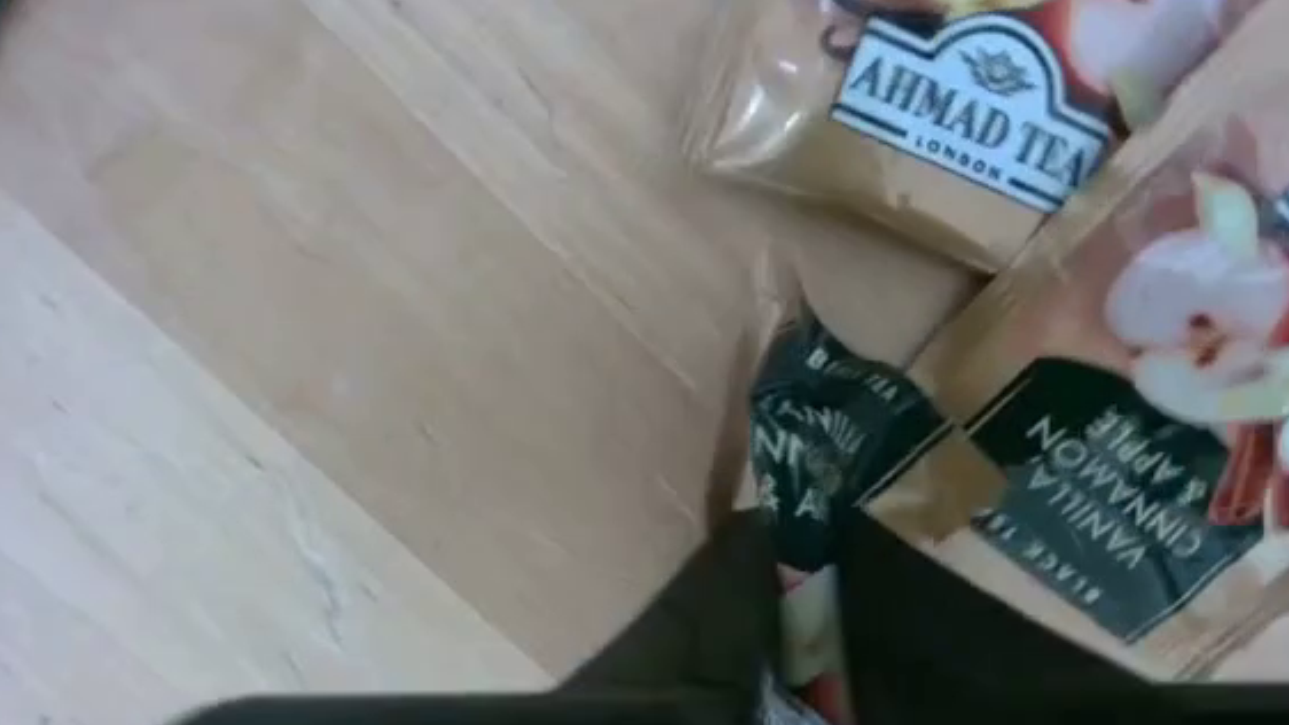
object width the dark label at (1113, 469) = 3 centimetres
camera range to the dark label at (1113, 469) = 10 centimetres
